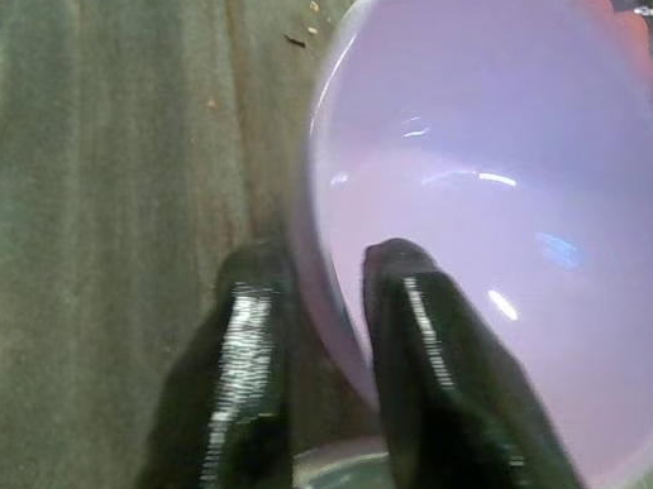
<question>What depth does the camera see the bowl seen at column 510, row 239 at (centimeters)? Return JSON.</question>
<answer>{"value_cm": 17.9}</answer>
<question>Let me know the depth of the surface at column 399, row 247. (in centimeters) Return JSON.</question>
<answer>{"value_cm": 8.8}</answer>
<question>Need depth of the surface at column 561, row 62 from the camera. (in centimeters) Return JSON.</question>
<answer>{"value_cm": 16.8}</answer>
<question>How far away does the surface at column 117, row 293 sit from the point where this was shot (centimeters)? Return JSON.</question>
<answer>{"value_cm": 11.8}</answer>
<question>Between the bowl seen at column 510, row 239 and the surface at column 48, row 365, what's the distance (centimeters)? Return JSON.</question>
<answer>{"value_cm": 14.5}</answer>
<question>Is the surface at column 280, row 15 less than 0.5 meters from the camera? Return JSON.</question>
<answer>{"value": true}</answer>
